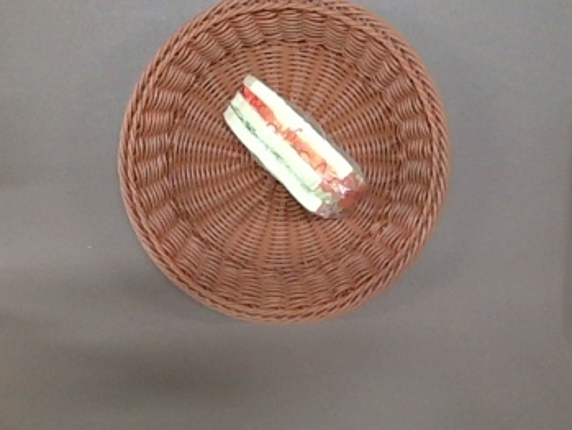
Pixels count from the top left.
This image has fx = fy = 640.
what is distance between the basket at x=187, y=207 and the point at x=425, y=297
=> about 25.5 cm
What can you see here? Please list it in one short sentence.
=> A round brown woven basket holds a plastic-wrapped item with white, red and green colours, on a grey surface.
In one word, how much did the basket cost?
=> Unknown
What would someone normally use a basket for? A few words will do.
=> Holding or carrying things
